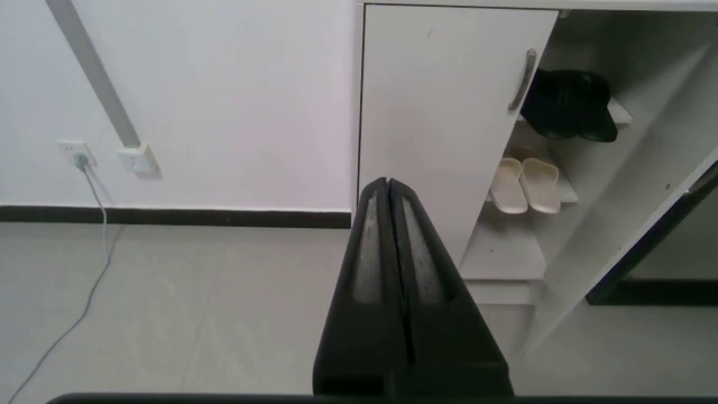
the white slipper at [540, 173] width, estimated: 9.0 cm
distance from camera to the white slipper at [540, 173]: 95.2 cm
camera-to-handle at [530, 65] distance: 57.8 cm
